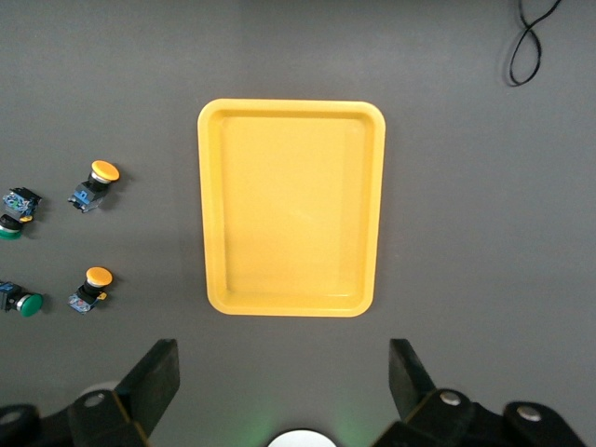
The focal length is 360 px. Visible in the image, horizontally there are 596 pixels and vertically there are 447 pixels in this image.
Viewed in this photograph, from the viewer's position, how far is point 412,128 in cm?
53.3

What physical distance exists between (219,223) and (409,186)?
301mm

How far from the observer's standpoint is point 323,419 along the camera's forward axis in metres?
0.68

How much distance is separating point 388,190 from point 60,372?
0.67 metres

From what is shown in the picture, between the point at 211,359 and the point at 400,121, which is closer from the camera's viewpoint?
the point at 400,121

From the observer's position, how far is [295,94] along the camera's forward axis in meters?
0.52

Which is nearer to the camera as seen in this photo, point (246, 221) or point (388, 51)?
point (388, 51)

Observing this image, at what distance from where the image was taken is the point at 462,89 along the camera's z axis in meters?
0.52

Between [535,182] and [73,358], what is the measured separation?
845 mm

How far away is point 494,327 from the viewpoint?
62.0 centimetres

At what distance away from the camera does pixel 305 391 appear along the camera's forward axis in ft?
2.17

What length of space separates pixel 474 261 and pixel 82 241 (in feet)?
2.12

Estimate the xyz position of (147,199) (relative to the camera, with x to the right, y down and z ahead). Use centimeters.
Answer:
(-24.2, -4.0, 57.0)

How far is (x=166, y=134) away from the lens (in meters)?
0.54

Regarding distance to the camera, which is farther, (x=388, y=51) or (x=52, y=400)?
(x=52, y=400)

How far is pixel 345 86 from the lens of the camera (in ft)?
1.70

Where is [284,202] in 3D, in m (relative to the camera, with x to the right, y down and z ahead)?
(-0.025, -0.035, 0.565)
